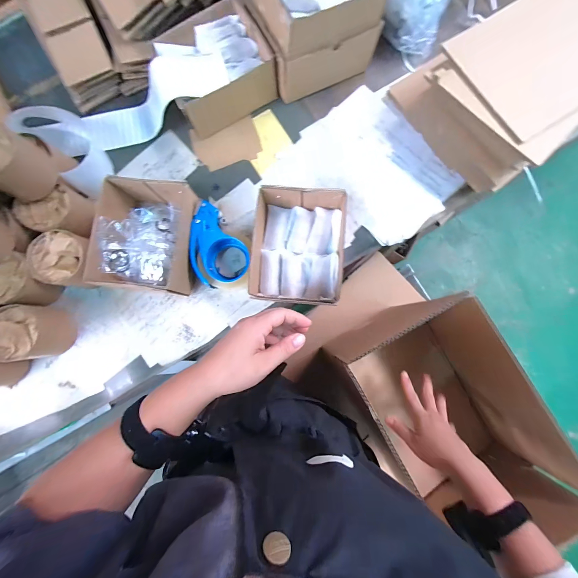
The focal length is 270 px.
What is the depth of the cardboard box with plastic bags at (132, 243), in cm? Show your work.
Edge pixels: (146, 179), (134, 288)
Real size ~ 19.9 cm
Apparent size = sqrt((146 - 134)**2 + (288 - 179)**2) = 110 px
Depth = focal length * real size / apparent size = 270 * 19.9 / 110 = 48.8 cm
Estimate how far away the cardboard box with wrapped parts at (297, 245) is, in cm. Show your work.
Edge pixels: (297, 187), (297, 303)
Real size ~ 20.5 cm
Apparent size = 303 - 187 = 116 px
Depth = focal length * real size / apparent size = 270 * 20.5 / 116 = 47.7 cm
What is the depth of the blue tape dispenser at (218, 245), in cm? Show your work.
Edge pixels: (210, 203), (211, 287)
Real size ~ 15.6 cm
Apparent size = sqrt((211 - 210)**2 + (287 - 203)**2) = 84 px
Depth = focal length * real size / apparent size = 270 * 15.6 / 84 = 50.1 cm
